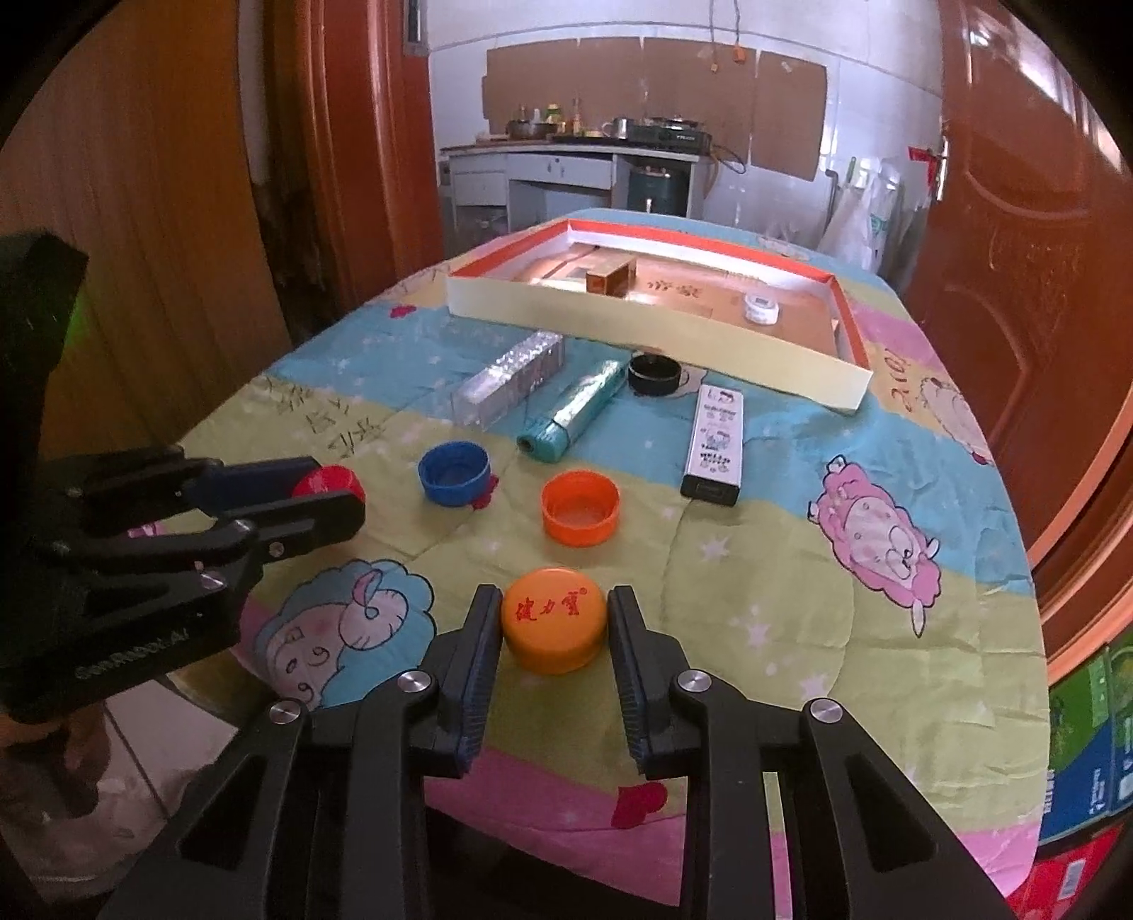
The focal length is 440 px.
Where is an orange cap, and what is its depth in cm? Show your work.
Location: (552, 614)
Edge pixels: (554, 567), (554, 674)
Apparent size = 674 - 567 = 107 px
True size: about 3.0 cm
Distance from the camera = focal length * true size / apparent size = 440 * 3.0 / 107 = 12.3 cm
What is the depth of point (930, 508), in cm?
17.2
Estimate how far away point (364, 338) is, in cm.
28.8
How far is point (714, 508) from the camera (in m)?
0.175
